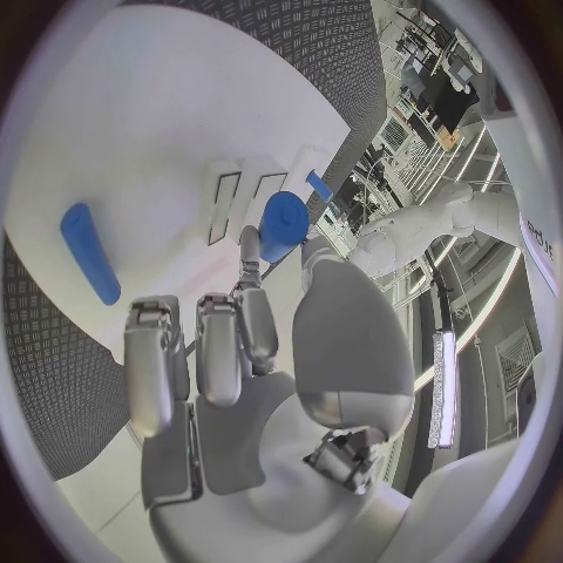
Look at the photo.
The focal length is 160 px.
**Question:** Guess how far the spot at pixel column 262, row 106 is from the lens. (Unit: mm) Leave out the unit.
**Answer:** 80

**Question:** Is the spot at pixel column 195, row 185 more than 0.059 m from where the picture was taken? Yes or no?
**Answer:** yes

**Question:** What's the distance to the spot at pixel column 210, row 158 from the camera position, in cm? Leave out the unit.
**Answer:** 8.3

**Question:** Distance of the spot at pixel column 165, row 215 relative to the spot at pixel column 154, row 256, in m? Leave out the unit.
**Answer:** 0.030

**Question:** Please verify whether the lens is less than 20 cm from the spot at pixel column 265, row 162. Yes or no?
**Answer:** yes

